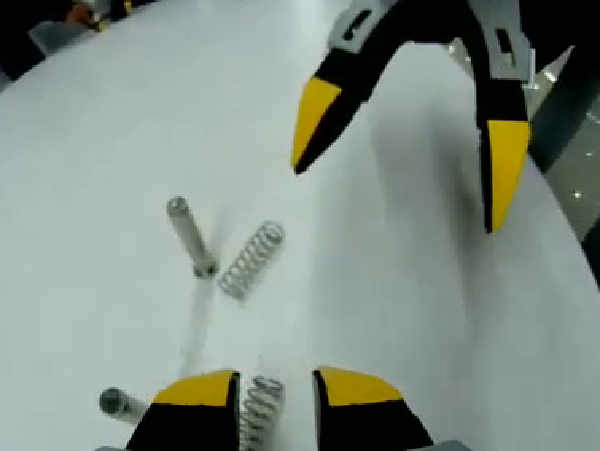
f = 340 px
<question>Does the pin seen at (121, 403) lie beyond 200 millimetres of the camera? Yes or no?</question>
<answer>no</answer>
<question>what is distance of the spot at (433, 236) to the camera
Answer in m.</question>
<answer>0.210 metres</answer>
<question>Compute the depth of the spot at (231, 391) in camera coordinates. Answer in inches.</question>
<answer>3.6 inches</answer>
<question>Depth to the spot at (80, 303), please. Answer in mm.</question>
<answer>190 millimetres</answer>
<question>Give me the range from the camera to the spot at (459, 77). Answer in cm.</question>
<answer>37.3 centimetres</answer>
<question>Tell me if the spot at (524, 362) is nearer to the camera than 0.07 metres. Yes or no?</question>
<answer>no</answer>
